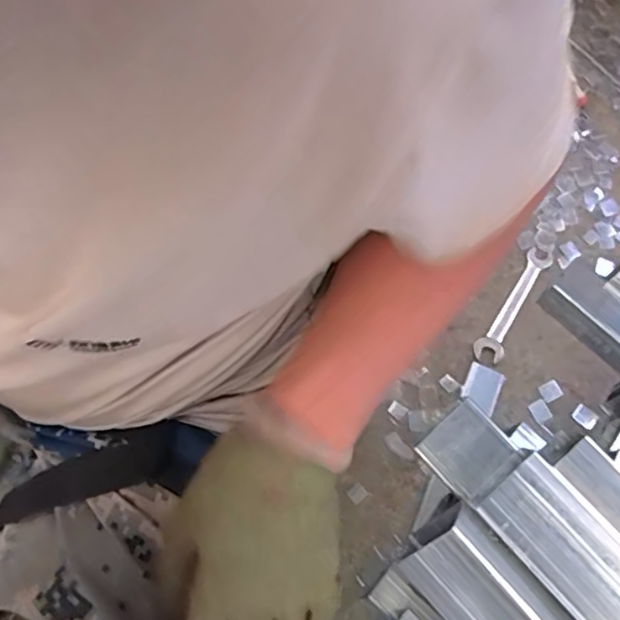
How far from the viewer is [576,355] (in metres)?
0.901

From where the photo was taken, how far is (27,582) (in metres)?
0.385

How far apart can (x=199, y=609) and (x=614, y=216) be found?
911 millimetres

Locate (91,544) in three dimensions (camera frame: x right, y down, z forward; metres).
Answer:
(-0.146, 0.157, 0.395)

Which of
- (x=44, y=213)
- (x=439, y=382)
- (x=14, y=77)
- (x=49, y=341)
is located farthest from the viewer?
(x=439, y=382)

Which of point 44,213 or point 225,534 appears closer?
point 44,213

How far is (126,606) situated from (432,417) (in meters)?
0.563

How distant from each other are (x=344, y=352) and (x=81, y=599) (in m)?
0.238

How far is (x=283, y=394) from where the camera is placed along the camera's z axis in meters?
0.347

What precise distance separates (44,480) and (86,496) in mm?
52

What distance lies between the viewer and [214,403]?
433mm

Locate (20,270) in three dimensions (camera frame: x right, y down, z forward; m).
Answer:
(-0.109, -0.015, 0.222)

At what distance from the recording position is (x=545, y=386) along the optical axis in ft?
2.906

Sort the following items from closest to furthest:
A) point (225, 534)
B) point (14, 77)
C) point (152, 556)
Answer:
point (14, 77) < point (225, 534) < point (152, 556)

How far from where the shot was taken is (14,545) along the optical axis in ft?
1.351

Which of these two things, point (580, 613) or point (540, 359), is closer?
point (580, 613)

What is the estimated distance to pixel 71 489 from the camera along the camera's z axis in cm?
42.2

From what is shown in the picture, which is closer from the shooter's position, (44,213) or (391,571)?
(44,213)

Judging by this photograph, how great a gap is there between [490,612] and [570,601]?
4.4 cm

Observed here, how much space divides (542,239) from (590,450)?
0.665 m

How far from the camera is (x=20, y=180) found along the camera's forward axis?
0.187 m

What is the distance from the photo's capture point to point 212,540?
313mm

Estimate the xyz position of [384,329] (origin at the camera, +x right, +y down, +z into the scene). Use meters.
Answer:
(0.042, 0.011, 0.332)
